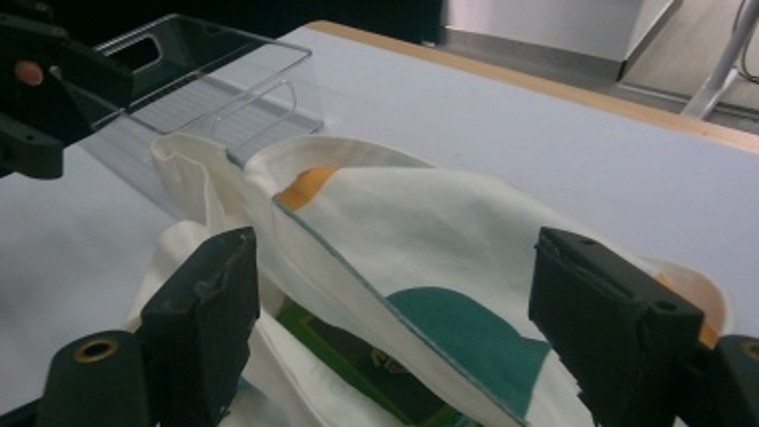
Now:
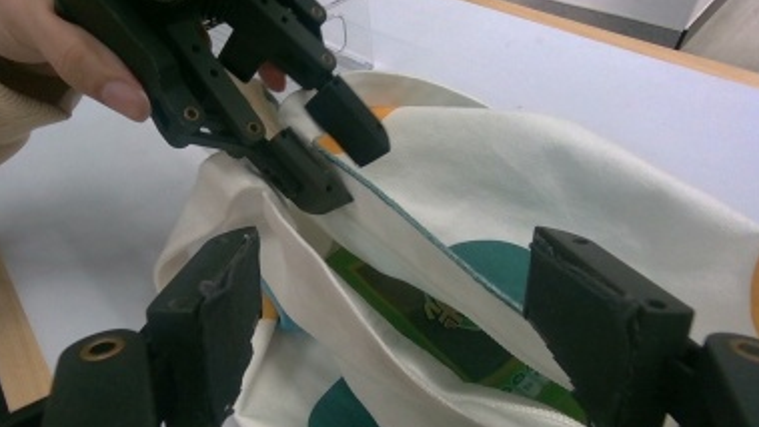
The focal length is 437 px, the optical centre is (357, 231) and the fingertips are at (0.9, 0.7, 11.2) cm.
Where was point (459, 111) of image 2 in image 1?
[394, 170]
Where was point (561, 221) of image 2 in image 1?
[490, 266]
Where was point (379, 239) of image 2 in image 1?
[324, 289]
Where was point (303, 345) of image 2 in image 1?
[259, 399]
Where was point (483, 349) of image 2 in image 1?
[422, 394]
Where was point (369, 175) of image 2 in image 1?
[317, 228]
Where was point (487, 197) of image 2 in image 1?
[423, 247]
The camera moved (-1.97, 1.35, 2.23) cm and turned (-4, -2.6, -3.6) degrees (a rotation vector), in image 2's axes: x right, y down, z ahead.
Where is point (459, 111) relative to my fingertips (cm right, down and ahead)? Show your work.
In image 1: (394, 170)
Lens distortion: small
With the camera's turn undone = (394, 170) rotated by (4, 2.6, 3.6) degrees = (419, 141)
Parallax in x = 419 - 459 = -40 px
Pixels from centre = 419 - 357 = 62 px
Depth = (focal length * move right - pixels from centre * move ahead) / parallax = (437 * (-1.97) - 62 * 2.23) / (-40) = (-860.89 - 138.26) / (-40) = -999.15 / (-40) = 25.0 cm
Right of the camera = (x - centre x) * depth / focal length = (459 - 357) * 25.0 / 437 = 5.8 cm
Down from the camera = (y - centre y) * depth / focal length = (111 - 231) * 25.0 / 437 = -6.9 cm
Offset = (right, down, depth) - fingertips = (5.8, -6.9, 25.0) - (0.9, 0.7, 11.2) = (4.9, -7.6, 13.8) cm
Between the fingers? no
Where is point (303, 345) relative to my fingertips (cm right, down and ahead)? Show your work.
In image 1: (259, 399)
Lens distortion: small
With the camera's turn undone = (259, 399) rotated by (4, 2.6, 3.6) degrees = (273, 358)
Parallax in x = 273 - 303 = -30 px
Pixels from centre = 273 - 357 = -84 px
Depth = (focal length * move right - pixels from centre * move ahead) / parallax = (437 * (-1.97) - (-84) * 2.23) / (-30) = (-860.89 - (-187.32)) / (-30) = -673.57 / (-30) = 22.5 cm
Right of the camera = (x - centre x) * depth / focal length = (303 - 357) * 22.5 / 437 = -2.8 cm
Down from the camera = (y - centre y) * depth / focal length = (345 - 231) * 22.5 / 437 = 5.9 cm
Offset = (right, down, depth) - fingertips = (-2.8, 5.9, 22.5) - (0.9, 0.7, 11.2) = (-3.7, 5.2, 11.3) cm
Between the fingers? no
